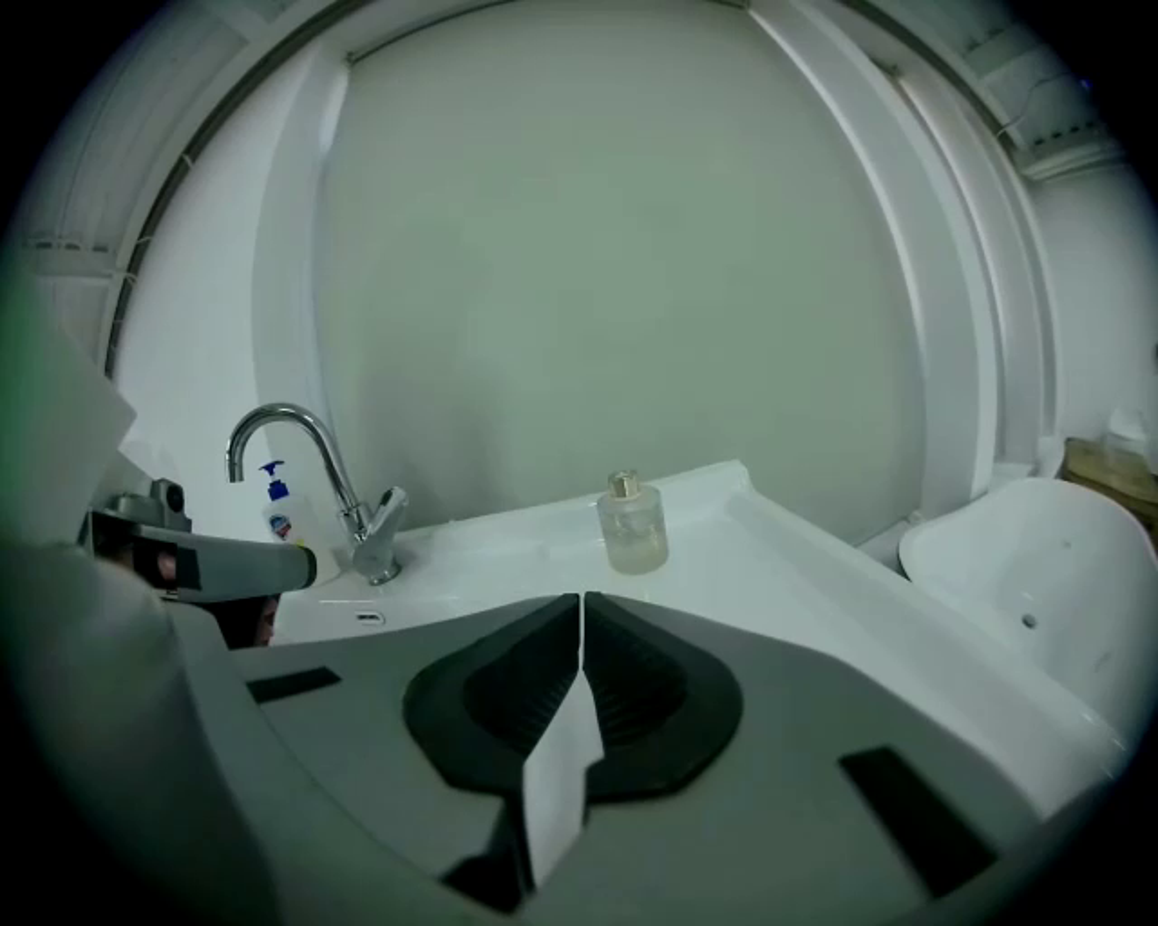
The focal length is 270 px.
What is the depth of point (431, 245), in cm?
39.8
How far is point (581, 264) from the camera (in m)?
0.41
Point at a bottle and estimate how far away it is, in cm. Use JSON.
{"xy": [632, 527], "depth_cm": 25.7}
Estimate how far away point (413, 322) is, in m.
0.43
